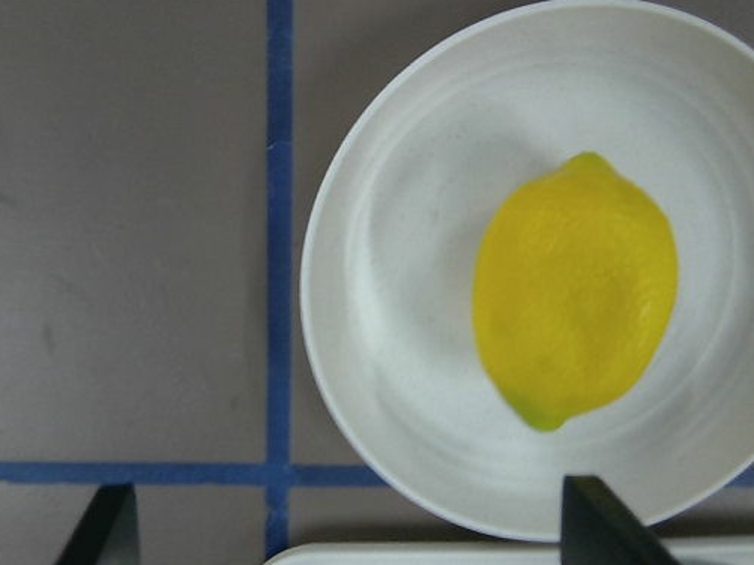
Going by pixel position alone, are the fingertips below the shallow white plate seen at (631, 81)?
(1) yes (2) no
1
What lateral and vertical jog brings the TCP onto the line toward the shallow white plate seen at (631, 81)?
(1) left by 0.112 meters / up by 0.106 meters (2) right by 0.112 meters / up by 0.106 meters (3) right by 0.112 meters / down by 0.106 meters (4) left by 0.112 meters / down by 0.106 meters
2
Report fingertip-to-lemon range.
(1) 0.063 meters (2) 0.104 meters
2
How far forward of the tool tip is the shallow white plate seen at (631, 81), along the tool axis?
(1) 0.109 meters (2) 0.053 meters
1
